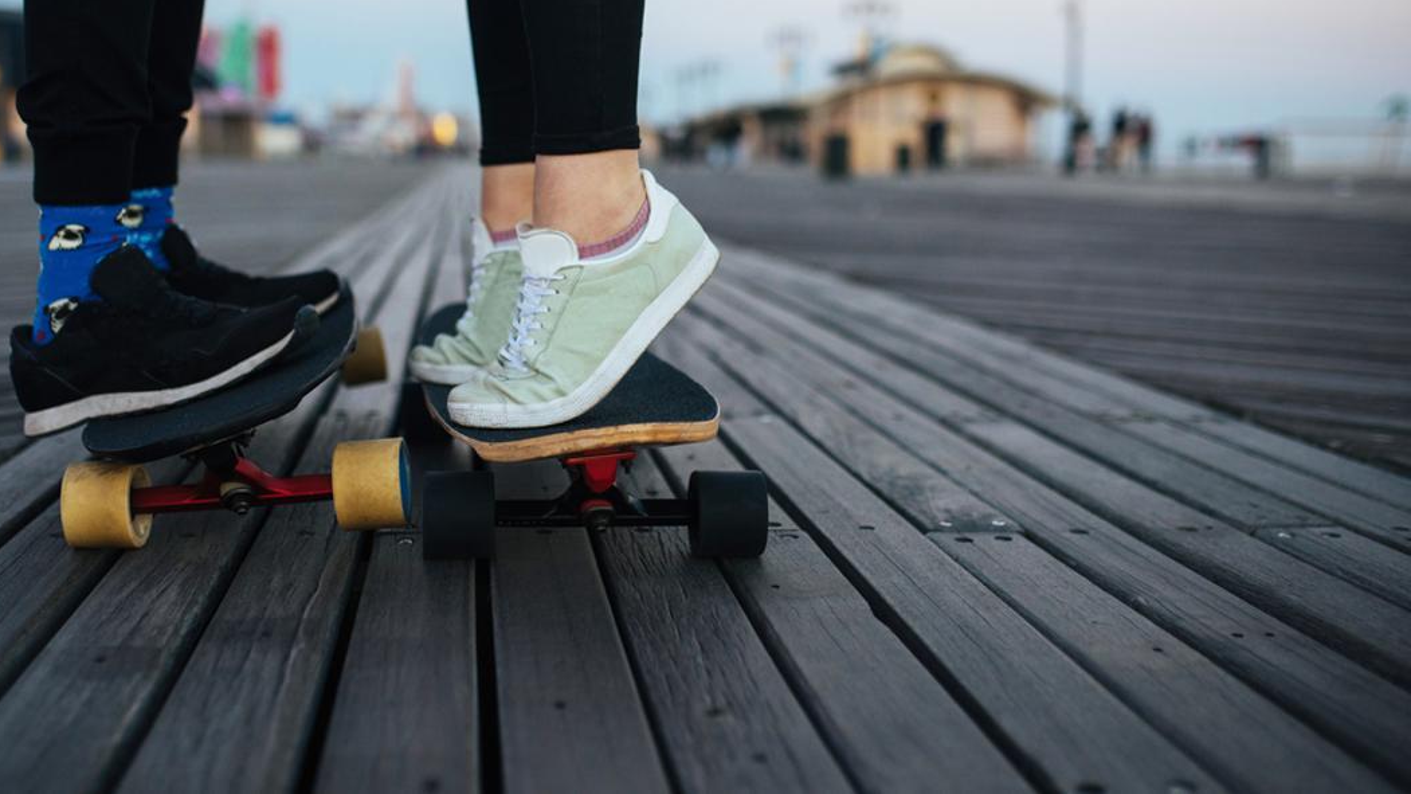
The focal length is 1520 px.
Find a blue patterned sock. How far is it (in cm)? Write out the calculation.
Pixel: (71, 258)
Opposite edges: (36, 343), (93, 206)
Size in the image = sqrt((93 - 36)^2 + (343 - 206)^2) = 148 px
Actual size: about 11.1 cm
Distance from the camera = focal length * actual size / size in the image = 1520 * 11.1 / 148 = 114.0 cm
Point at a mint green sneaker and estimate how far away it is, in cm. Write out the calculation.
Pixel: (584, 317)
Opposite edges: (466, 423), (694, 221)
Size in the image = sqrt((694 - 466)^2 + (423 - 221)^2) = 305 px
Actual size: about 22.3 cm
Distance from the camera = focal length * actual size / size in the image = 1520 * 22.3 / 305 = 111.1 cm
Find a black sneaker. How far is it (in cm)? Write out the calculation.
Pixel: (144, 345)
Opposite edges: (15, 375), (310, 313)
Size in the image = sqrt((310 - 15)^2 + (375 - 313)^2) = 301 px
Actual size: about 22.6 cm
Distance from the camera = focal length * actual size / size in the image = 1520 * 22.6 / 301 = 114.1 cm
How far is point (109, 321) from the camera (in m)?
1.132
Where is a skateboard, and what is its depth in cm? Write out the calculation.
Pixel: (592, 468)
Opposite edges: (428, 474), (767, 481)
Size in the image = sqrt((767 - 428)^2 + (481 - 474)^2) = 339 px
Actual size: about 23.9 cm
Distance from the camera = focal length * actual size / size in the image = 1520 * 23.9 / 339 = 107.2 cm
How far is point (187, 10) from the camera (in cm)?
144.0
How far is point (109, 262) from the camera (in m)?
1.143
